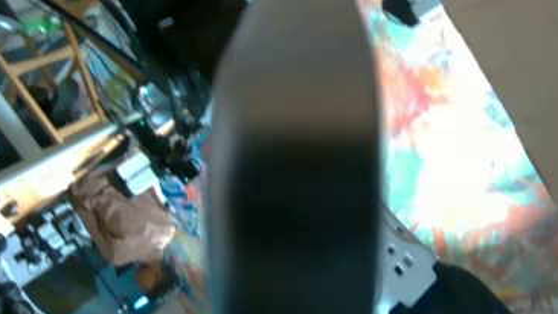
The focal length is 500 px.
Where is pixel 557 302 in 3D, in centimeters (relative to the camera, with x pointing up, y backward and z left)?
(-83.1, -269.7, -158.8)

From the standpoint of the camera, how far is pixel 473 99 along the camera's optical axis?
2371 millimetres

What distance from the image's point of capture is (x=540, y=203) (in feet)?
8.067

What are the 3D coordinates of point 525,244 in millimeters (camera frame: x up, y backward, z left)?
(-482, -2620, -1353)

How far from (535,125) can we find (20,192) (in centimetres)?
145.5

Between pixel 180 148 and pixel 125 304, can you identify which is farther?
pixel 125 304

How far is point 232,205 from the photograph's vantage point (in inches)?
1.98

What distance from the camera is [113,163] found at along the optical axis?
1.876 meters

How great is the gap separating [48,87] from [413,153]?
6.358 feet

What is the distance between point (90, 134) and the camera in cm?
164.8

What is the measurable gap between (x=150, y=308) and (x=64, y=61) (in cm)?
233.8

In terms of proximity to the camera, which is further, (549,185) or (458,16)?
(549,185)

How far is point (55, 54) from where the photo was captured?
8.566 ft

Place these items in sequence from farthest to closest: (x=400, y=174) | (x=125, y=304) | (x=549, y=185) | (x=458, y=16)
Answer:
(x=125, y=304)
(x=400, y=174)
(x=549, y=185)
(x=458, y=16)

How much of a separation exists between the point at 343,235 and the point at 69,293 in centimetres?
427.1

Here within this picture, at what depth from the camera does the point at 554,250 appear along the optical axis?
8.373 feet

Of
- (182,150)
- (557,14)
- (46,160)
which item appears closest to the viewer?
(557,14)

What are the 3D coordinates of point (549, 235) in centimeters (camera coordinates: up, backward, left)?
(-41.6, -251.7, -143.3)

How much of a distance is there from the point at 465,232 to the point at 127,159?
6.311 feet

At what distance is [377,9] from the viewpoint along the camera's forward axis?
241.7 centimetres

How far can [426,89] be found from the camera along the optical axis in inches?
97.37

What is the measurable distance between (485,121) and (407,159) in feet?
1.630

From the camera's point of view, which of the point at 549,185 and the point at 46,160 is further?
the point at 46,160
